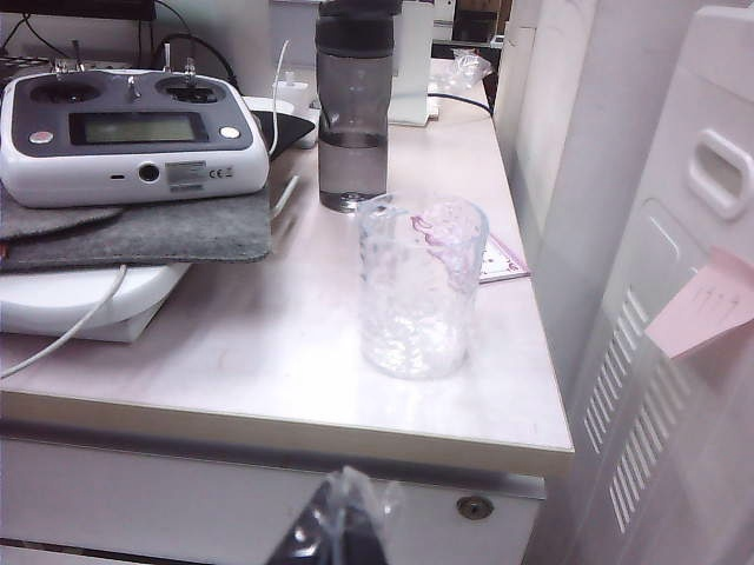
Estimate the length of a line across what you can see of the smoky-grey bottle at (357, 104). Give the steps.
Real span ≈ 6.5 cm
Edges: (319, 102), (388, 107)
Span in pixels = √((388 − 319)² + (107 − 102)²) = 69 px
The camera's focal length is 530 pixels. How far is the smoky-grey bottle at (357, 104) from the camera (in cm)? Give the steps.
Depth = focal length × real span ÷ span in pixels = 530 × 6.5 ÷ 69 = 49.9 cm
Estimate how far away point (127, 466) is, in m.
0.36
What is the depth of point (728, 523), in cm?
32.6
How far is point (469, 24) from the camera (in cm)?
434.2
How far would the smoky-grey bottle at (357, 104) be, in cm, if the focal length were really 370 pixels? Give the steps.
Depth = focal length × real span ÷ span in pixels = 370 × 6.5 ÷ 69 = 34.9 cm
